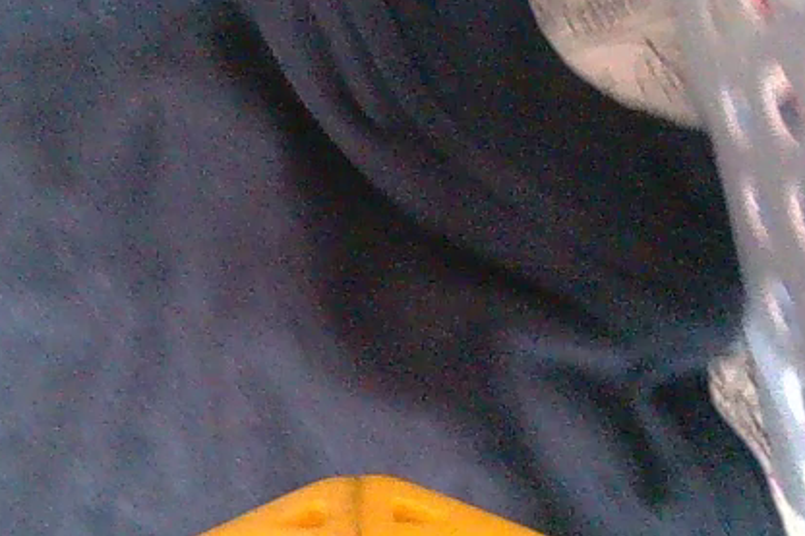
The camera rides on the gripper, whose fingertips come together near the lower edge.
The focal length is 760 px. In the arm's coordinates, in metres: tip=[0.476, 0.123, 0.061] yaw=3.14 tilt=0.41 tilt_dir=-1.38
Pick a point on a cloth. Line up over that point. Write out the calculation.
Cloth: at (177, 182)
Spot straight below the gripper: (368, 453)
Gap right in the picture ≈ -0.035 m
Gap up in the picture ≈ 0.043 m
Picture right, in the arm's axes = (cos(yaw), sin(yaw)) = (cos(3.14), sin(3.14)) = (-1.000, 0.002)
Picture up, in the arm's axes = (-sin(yaw), cos(yaw)) = (-0.002, -1.000)
Move = gap right · picture right + gap up · picture up = -0.035 · (-1.000, 0.002) + 0.043 · (-0.002, -1.000) = (0.035, -0.043) m
New position = tip + move = (0.476, 0.123) + (0.035, -0.043) = (0.511, 0.080) m
Distance to move = √(0.035² + (-0.043)²) = 0.055 m
Already lined up (within 0.02 m)? 0.055 ≥ 0.02, so no
